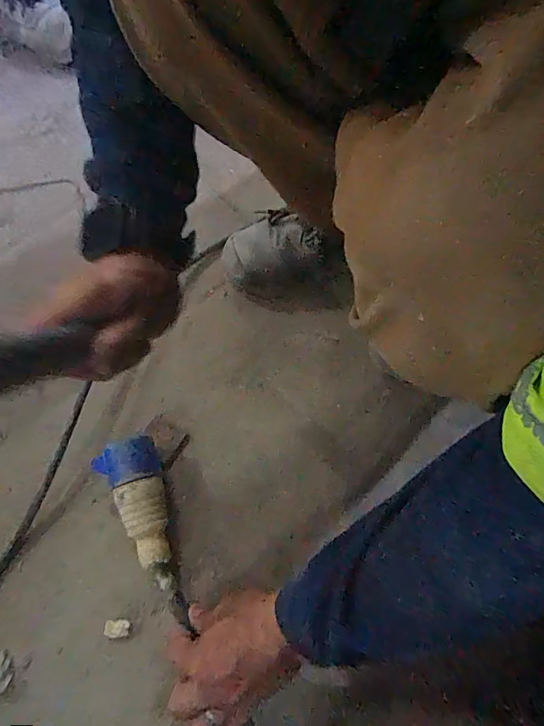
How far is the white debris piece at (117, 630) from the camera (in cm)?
40.0
